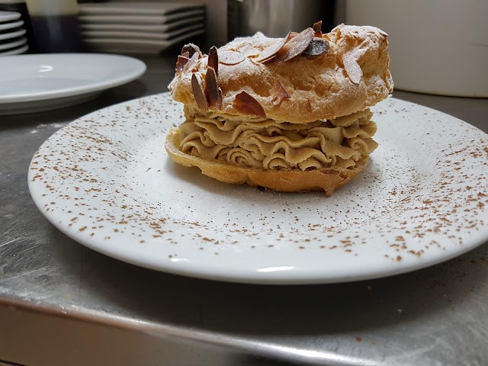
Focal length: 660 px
1. What distance is the toasted almond flake at x=211, y=88 from the camera at? Round it.
30 cm.
2. Give me the longest visible dimension of the toasted almond flake at x=211, y=88. Round it.
2 cm.
3. What would a ruler say the pastry top half at x=288, y=75 is, lengthwise? Round it.
10 cm.
4. What would a ruler say the paris-brest dessert at x=281, y=107 is, lengthwise? Round it.
11 cm.
5. The brown cream swirl at x=279, y=140 length? Round it.
9 cm.
